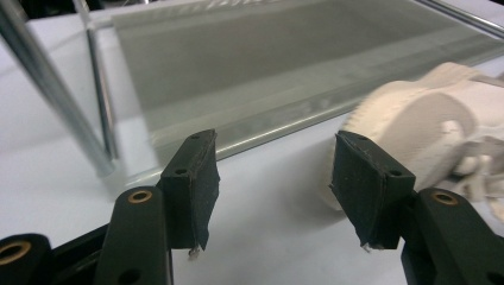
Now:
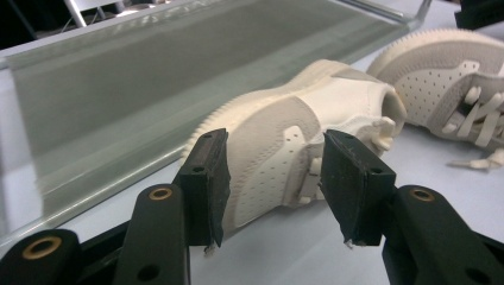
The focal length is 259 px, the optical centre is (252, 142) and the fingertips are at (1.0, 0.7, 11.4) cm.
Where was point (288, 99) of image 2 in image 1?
[438, 93]
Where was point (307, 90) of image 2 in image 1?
[451, 88]
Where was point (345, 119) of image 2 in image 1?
[499, 123]
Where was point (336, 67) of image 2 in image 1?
[471, 71]
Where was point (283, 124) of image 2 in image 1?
[442, 116]
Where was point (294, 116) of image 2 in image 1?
[451, 111]
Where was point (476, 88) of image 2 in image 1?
out of view
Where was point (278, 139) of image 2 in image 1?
[439, 130]
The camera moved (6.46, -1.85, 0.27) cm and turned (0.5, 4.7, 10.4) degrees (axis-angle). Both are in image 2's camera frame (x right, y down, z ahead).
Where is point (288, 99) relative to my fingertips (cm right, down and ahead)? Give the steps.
Same point in image 1: (438, 93)
Lens distortion: small
Without the rotation = (438, 93) rotated by (-0.5, -4.7, -10.4) degrees = (396, 69)
Parallax in x = 396 − 288 = 108 px
Pixels from centre = 396 − 252 = 144 px
Depth = (focal length × move right − pixels from centre × move ahead) ÷ parallax = (259 × 6.46 − 144 × 0.27) ÷ 108 = (1673.14 − 38.88) ÷ 108 = 1634.26 ÷ 108 = 15.1 cm
Right of the camera = (x − centre x) × depth ÷ focal length = (288 − 252) × 15.1 ÷ 259 = 2.1 cm
Down from the camera = (y − centre y) × depth ÷ focal length = (99 − 142) × 15.1 ÷ 259 = -2.5 cm
From the fingertips = (right, down, depth) − fingertips = (2.1, -2.5, 15.1) − (1.0, 0.7, 11.4) = (1.1, -3.2, 3.7) cm
Is that point where the fingertips would close? no
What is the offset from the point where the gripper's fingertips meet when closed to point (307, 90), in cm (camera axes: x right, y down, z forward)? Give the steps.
Same point in image 1: (451, 88)
Lens distortion: small
Without the rotation = (451, 88) rotated by (-0.5, -4.7, -10.4) degrees = (407, 62)
Parallax in x = 407 − 307 = 100 px
Pixels from centre = 407 − 252 = 155 px
Depth = (focal length × move right − pixels from centre × move ahead) ÷ parallax = (259 × 6.46 − 155 × 0.27) ÷ 100 = (1673.14 − 41.85) ÷ 100 = 1631.29 ÷ 100 = 16.3 cm
Right of the camera = (x − centre x) × depth ÷ focal length = (307 − 252) × 16.3 ÷ 259 = 3.5 cm
Down from the camera = (y − centre y) × depth ÷ focal length = (90 − 142) × 16.3 ÷ 259 = -3.3 cm
From the fingertips = (right, down, depth) − fingertips = (3.5, -3.3, 16.3) − (1.0, 0.7, 11.4) = (2.5, -4.0, 4.9) cm
Is that point where the fingertips would close? no
